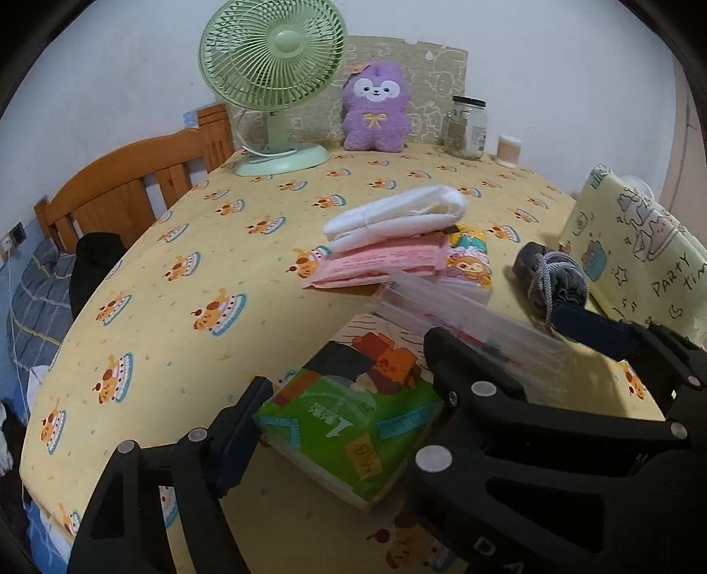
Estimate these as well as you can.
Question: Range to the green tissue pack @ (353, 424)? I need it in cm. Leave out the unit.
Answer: 9

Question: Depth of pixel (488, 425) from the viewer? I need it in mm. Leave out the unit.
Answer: 53

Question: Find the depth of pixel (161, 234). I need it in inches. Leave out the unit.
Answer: 10

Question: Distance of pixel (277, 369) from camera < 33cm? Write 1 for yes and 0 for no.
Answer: 1

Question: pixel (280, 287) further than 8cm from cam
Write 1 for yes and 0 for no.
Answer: 1

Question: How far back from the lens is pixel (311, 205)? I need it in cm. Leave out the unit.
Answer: 27

